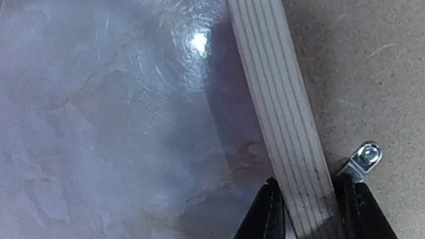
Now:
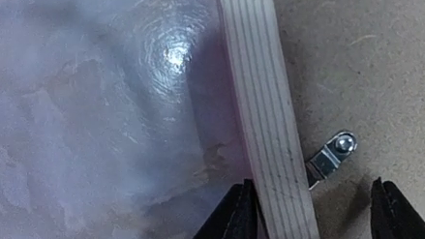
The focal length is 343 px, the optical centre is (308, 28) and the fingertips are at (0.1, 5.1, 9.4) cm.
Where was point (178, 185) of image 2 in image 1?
[213, 184]
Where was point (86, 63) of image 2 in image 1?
[111, 74]
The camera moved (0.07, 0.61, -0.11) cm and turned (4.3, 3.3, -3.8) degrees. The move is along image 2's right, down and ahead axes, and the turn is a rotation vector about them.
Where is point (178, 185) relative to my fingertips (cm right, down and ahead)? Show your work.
In image 1: (213, 184)
Lens distortion: too large to triangulate
Depth ≈ 9.4 cm
Right of the camera ≈ -4.1 cm
Down from the camera ≈ 4.9 cm
From the fingertips = (right, down, depth) − fingertips = (-4.1, 4.9, 9.4) − (0.1, 5.1, 9.4) = (-4.2, -0.2, 0.0) cm
Would closing now pinch that exact spot? maybe
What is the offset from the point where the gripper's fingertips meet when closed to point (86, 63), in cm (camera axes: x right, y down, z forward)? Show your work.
In image 1: (111, 74)
Lens distortion: large, but it mostly cancels out here
Without the rotation = (111, 74) rotated by (-4.3, -3.3, 3.8) degrees = (78, 88)
Disparity in y = 88 − 63 = 25 px
Pixels from centre = 88 − 28 = 60 px
Depth = (focal length × move down − pixels from centre × move ahead) / disparity = (343 × 0.61 − 60 × (-0.11)) / 25 = (209.23 − (-6.6)) / 25 = 215.83 / 25 = 8.6 cm
Right of the camera ≈ -6.6 cm
Down from the camera ≈ 1.0 cm
From the fingertips = (right, down, depth) − fingertips = (-6.6, 1.0, 8.6) − (0.1, 5.1, 9.4) = (-6.7, -4.1, -0.8) cm
Would closing now pinch that exact spot? no
